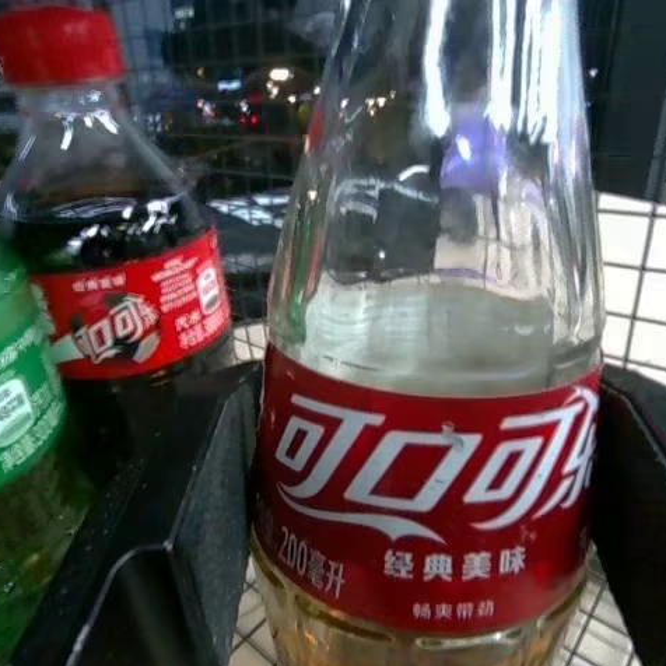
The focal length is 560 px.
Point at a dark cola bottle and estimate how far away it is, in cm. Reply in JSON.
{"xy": [115, 241], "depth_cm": 14.3}
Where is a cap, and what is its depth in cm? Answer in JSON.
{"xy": [44, 45], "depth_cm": 13.1}
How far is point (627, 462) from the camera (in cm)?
7.2
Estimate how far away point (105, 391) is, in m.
0.15
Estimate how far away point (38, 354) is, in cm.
12.7
